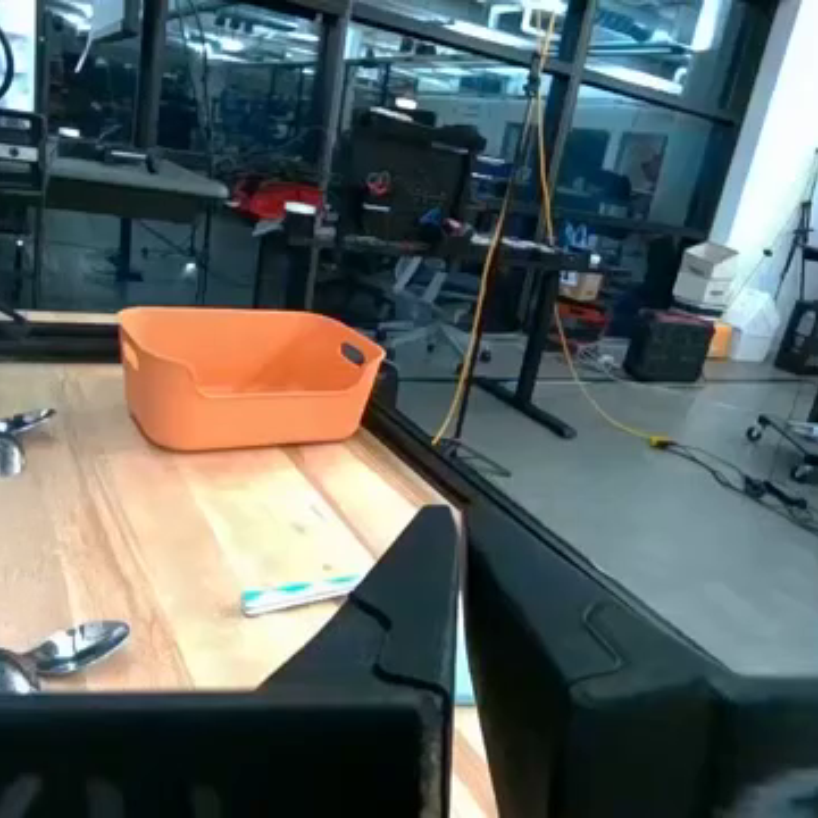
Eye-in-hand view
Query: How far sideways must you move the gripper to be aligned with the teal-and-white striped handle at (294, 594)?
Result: left 2.5 inches
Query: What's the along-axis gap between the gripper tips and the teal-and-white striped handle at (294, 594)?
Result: 9.7 inches
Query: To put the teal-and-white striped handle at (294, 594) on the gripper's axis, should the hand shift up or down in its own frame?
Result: down
